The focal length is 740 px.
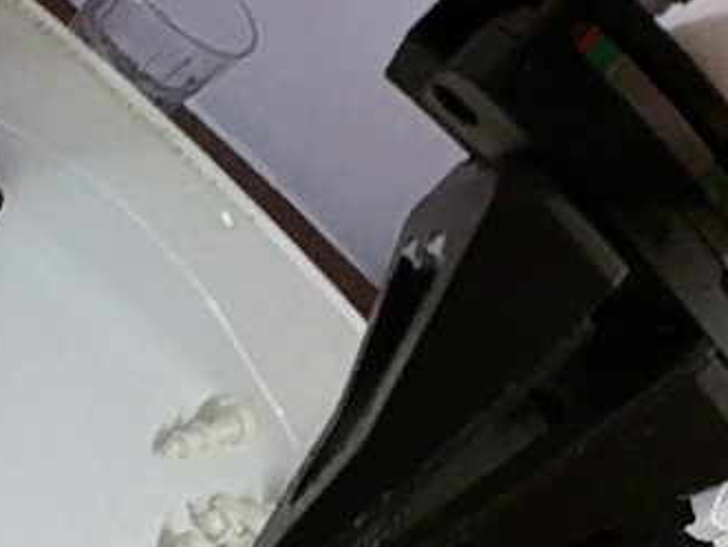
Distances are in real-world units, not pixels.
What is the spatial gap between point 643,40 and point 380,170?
1.464 feet

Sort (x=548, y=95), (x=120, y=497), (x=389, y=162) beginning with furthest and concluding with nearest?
(x=389, y=162) > (x=120, y=497) > (x=548, y=95)

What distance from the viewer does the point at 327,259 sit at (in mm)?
495

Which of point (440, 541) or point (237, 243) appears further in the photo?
point (237, 243)

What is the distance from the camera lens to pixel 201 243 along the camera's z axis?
30.6cm

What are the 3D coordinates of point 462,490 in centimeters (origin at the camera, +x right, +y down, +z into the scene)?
(1.5, 3.2, 10.7)

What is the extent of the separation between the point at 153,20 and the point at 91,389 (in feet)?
0.55

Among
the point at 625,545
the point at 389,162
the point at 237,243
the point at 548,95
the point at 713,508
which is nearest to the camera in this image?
the point at 548,95

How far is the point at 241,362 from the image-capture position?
1.091 ft

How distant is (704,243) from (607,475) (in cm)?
3.5

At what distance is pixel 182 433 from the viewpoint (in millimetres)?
308

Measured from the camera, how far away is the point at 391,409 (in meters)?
0.10

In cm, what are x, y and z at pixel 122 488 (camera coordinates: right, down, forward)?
(-9.6, 8.4, 27.4)

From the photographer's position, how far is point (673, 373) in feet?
0.31

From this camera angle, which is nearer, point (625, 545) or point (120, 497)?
point (120, 497)

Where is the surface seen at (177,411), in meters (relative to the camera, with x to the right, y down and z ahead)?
(-0.083, 0.061, 0.318)

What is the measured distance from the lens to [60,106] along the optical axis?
0.899ft

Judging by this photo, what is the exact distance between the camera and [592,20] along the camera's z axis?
9.3cm

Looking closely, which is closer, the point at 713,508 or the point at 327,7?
the point at 713,508

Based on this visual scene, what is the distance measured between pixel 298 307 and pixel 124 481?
0.10m

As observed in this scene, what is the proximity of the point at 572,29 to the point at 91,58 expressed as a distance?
22.6 centimetres

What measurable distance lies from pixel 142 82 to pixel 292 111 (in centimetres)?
18.3

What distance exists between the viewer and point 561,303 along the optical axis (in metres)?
0.10
